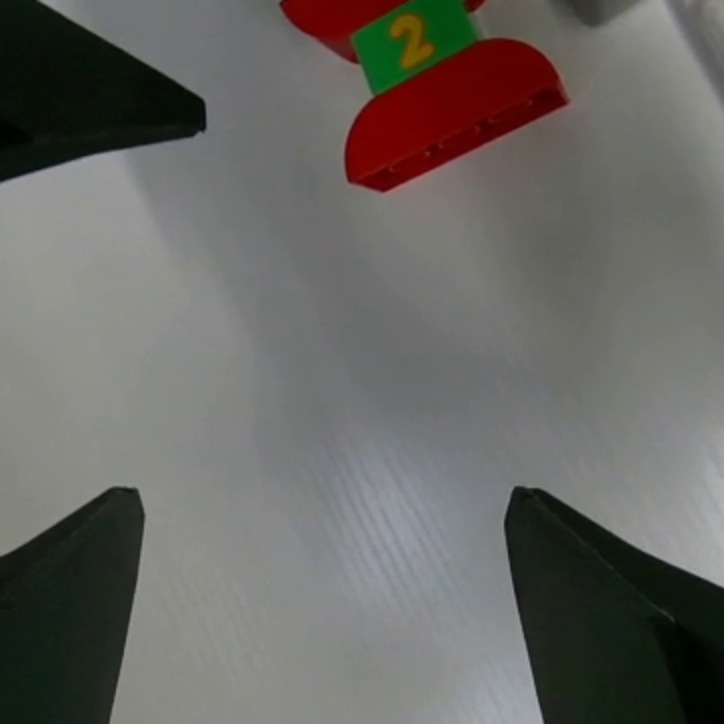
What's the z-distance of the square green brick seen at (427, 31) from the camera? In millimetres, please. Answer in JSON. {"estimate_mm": 213}
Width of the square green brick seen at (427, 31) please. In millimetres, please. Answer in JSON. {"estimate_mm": 19}
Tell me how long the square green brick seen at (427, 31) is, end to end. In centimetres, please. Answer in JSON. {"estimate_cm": 3.1}
